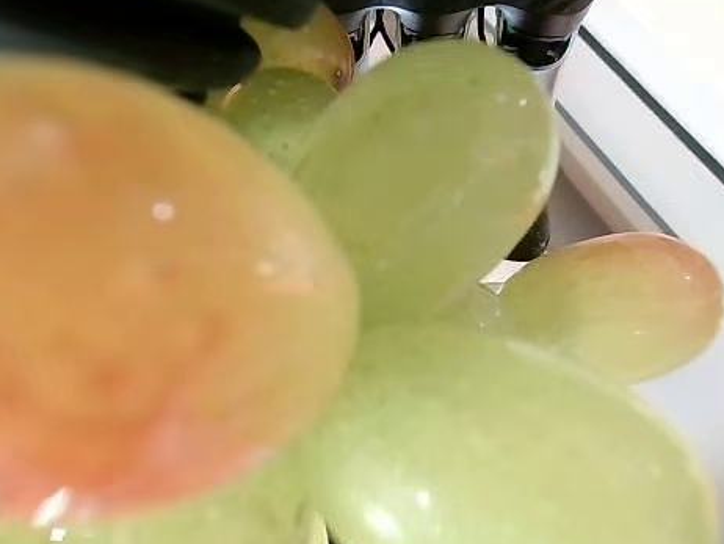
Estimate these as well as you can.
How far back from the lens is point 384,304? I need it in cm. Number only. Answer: 6.9
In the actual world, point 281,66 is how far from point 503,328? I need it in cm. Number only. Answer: 4.9
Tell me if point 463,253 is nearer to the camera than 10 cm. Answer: yep
